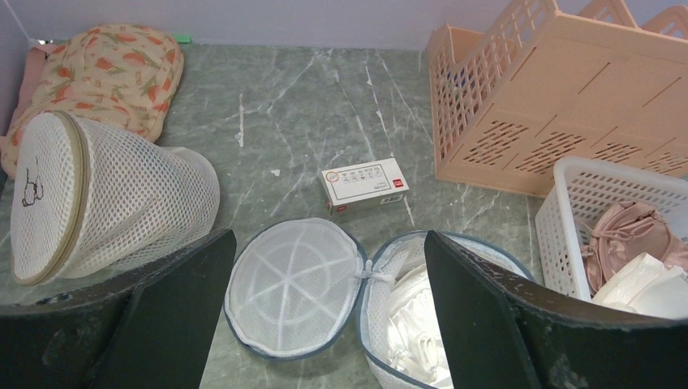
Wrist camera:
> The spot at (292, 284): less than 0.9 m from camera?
yes
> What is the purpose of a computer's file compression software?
It reduces the size of files so that they require less storage space and can be transferred more quickly.
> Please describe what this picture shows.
The picture shows a grey marble-patterned surface holding mesh laundry bags, a patterned cushion-like fabric item, a small printed box, and plastic baskets, with two dark gripper fingers in the foreground.
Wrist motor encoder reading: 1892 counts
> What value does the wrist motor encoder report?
The wrist motor encoder reports 1892 counts.
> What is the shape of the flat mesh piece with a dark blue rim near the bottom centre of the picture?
It is approximately circular.
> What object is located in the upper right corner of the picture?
It is a peach-coloured plastic basket with slotted sides.
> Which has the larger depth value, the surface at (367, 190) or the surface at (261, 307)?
the surface at (367, 190)
